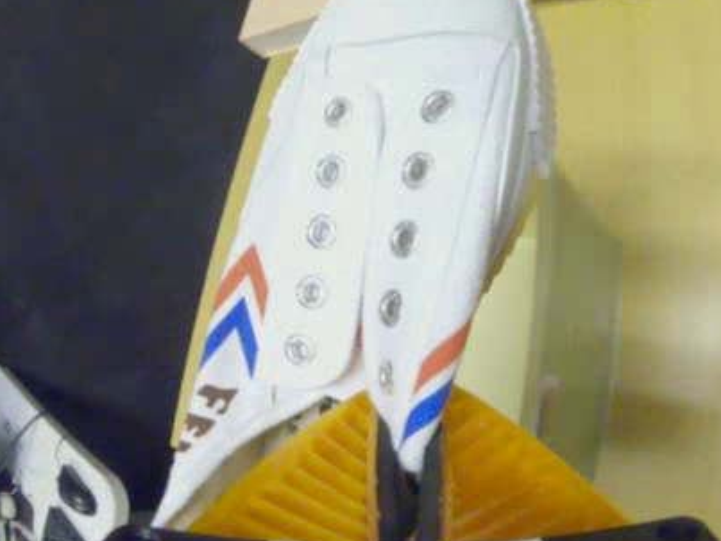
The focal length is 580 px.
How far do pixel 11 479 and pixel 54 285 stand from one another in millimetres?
388

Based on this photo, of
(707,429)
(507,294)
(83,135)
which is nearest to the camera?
(507,294)

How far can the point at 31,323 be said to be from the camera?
2.758ft

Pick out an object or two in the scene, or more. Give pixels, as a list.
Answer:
- white shoe (378, 208)

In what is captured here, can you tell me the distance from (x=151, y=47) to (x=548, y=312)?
0.86m

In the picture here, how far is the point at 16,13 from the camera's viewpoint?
26.14 inches

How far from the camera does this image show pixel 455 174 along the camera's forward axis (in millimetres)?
120

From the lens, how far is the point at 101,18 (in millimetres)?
766

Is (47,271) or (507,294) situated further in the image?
(47,271)

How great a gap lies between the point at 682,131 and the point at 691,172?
0.04 meters

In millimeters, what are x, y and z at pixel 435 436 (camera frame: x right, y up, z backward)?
(15, -42, -119)

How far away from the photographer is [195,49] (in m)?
0.91

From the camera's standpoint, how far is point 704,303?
1.103 feet

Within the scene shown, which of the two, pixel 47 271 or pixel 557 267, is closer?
pixel 557 267

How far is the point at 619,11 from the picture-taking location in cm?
40.7

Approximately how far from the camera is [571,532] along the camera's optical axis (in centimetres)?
8.5

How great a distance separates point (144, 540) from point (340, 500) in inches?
1.53

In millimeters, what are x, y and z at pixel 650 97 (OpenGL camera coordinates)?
(222, 143, -381)
